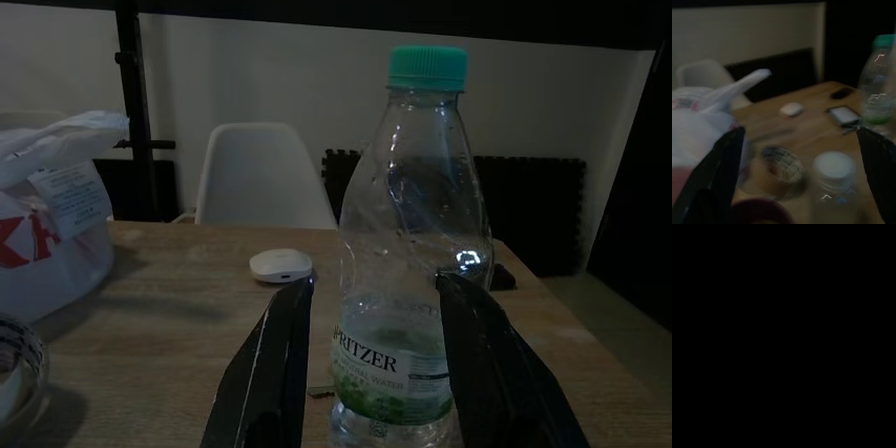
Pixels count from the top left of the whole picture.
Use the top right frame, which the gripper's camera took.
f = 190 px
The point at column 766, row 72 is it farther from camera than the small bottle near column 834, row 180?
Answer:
Yes
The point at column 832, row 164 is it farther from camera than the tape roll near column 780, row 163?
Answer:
No
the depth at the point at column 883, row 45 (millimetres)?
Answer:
317 millimetres
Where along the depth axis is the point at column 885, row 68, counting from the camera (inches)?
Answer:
13 inches
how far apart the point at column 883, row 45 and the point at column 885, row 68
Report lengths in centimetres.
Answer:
4 centimetres
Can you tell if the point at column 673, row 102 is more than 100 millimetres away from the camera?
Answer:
Yes
